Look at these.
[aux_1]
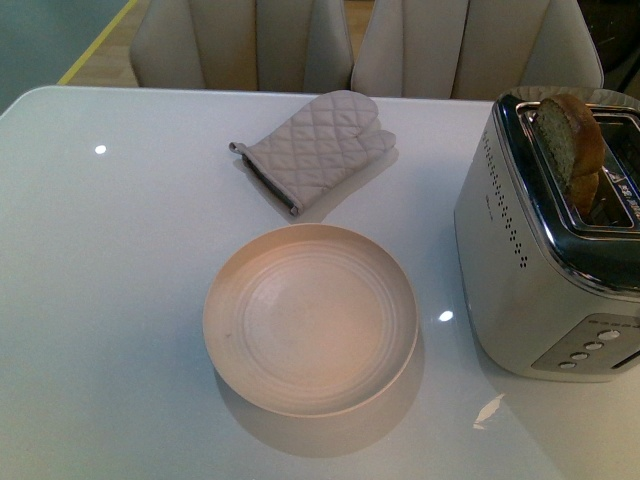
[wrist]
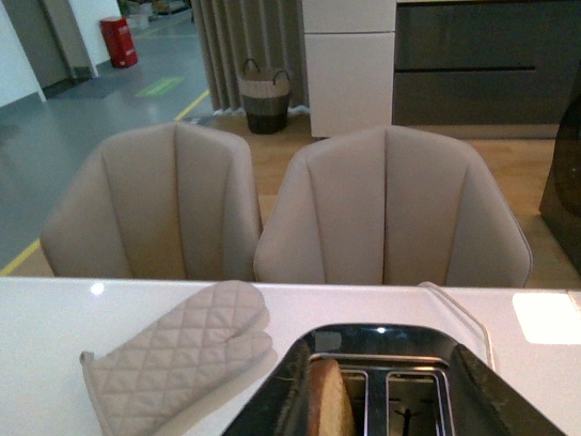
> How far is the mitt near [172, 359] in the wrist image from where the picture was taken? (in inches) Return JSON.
{"answer_in": 21.3}
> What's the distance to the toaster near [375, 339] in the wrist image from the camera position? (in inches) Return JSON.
{"answer_in": 13.9}
